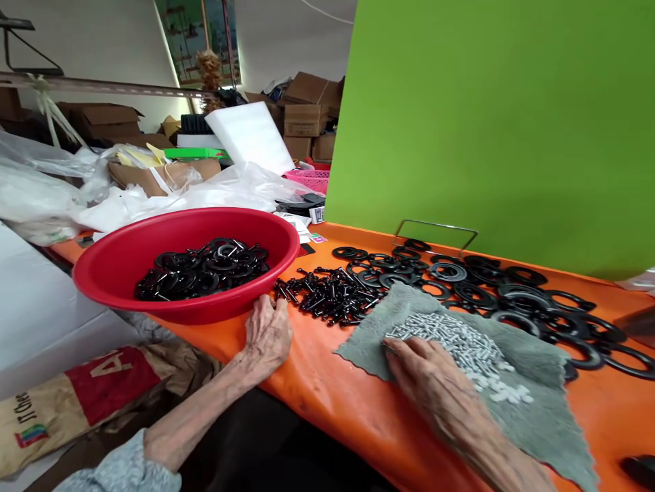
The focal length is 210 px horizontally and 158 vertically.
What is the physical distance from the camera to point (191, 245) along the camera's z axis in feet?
1.504

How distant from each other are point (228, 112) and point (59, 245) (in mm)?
753

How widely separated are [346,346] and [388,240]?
0.404 m

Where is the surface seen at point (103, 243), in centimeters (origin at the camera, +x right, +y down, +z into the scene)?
(-38.8, -0.6, 29.0)

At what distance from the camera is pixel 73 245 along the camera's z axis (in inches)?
18.24

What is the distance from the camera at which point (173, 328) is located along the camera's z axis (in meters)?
0.305

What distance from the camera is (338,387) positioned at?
276 mm

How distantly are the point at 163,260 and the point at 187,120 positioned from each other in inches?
31.35

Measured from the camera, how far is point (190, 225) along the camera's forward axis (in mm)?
432

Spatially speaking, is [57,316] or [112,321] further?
[112,321]

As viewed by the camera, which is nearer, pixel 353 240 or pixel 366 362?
pixel 366 362

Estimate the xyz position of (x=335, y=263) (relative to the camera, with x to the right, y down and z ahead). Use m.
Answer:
(0.016, 0.052, 0.502)

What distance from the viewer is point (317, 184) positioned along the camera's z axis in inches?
31.70

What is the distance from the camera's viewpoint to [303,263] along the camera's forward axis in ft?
1.615

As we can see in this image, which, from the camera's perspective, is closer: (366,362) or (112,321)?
(366,362)

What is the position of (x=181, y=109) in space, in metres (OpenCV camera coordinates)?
(-2.220, -2.819, 2.848)

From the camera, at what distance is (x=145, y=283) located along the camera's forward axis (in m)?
0.329

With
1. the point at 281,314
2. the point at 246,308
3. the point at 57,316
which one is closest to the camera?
the point at 281,314

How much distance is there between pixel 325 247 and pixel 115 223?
605 millimetres

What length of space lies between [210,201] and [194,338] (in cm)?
47.3

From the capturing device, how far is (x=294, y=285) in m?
0.401

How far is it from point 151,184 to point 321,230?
55.6 centimetres

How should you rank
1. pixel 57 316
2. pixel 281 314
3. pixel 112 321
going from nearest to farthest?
pixel 281 314
pixel 57 316
pixel 112 321
